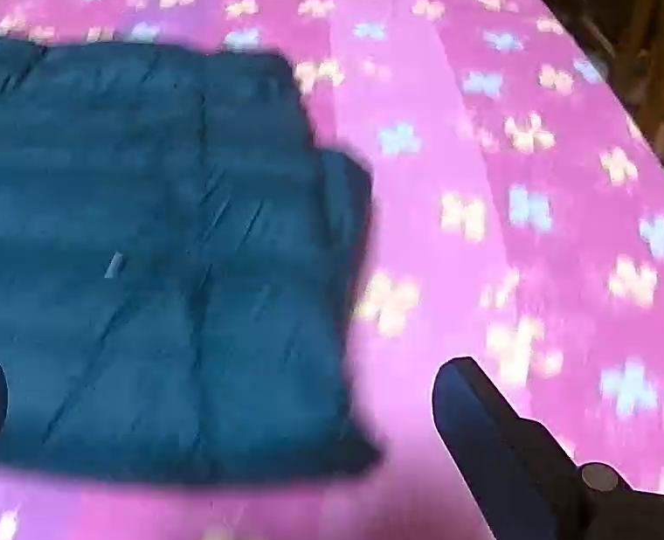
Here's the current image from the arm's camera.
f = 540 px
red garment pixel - Red garment not found
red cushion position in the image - Red cushion not visible
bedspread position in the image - (514, 205)
